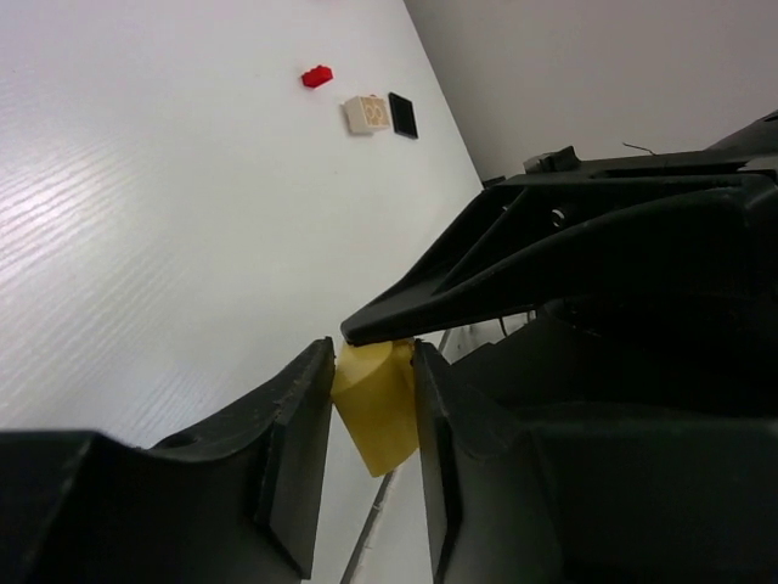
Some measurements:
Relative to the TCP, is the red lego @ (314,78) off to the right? nope
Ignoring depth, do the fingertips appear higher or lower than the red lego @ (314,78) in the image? lower
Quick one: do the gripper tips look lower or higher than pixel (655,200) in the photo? lower
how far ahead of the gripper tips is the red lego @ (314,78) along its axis 34.6 cm
